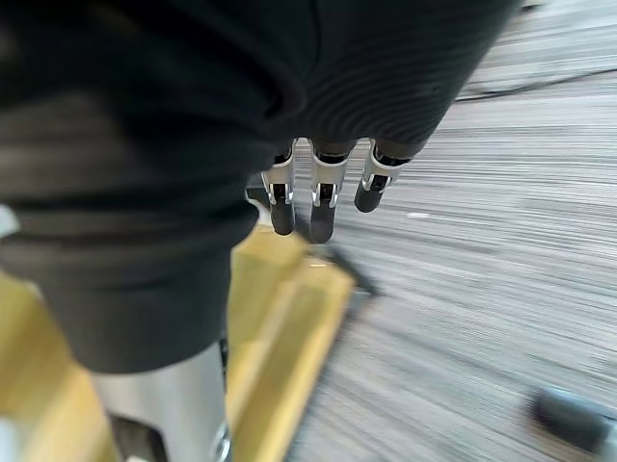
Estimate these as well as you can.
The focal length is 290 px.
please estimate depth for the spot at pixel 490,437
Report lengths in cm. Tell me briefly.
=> Measured from the camera, the spot at pixel 490,437 is 43.9 cm away.
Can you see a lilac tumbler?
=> no
